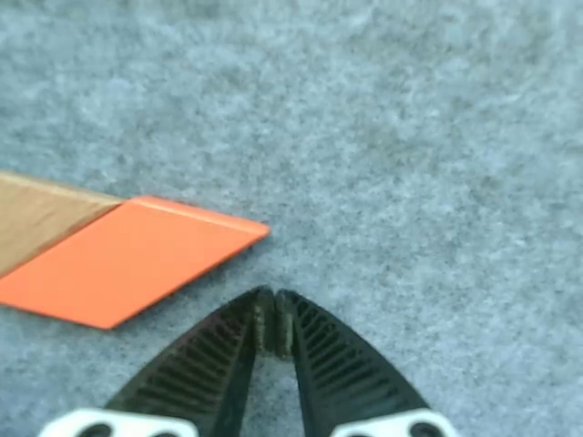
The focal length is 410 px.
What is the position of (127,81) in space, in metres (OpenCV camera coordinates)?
(-0.045, -0.035, 0.104)

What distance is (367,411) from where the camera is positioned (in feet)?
0.258

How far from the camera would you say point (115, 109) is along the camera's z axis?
0.105m

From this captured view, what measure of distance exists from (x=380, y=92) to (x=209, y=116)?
1.76 inches

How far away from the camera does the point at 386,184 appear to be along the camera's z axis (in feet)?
0.368

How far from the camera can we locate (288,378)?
121 millimetres

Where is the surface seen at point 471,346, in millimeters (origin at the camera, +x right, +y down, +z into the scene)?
(50, 38, 122)

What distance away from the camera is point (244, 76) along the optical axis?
10.5 cm

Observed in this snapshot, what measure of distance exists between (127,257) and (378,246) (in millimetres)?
66

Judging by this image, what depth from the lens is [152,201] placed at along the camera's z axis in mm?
102

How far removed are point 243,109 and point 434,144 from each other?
0.051 m

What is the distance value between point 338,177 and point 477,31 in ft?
0.166

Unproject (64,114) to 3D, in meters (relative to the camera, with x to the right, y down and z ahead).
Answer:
(-0.061, -0.027, 0.105)

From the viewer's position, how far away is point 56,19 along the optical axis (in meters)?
0.101

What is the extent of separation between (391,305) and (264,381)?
43mm

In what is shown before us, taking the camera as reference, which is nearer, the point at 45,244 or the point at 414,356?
the point at 45,244

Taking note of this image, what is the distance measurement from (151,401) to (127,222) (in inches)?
1.69

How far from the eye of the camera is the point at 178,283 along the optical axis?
0.342ft

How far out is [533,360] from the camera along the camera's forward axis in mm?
124

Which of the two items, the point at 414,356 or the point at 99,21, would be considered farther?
the point at 414,356
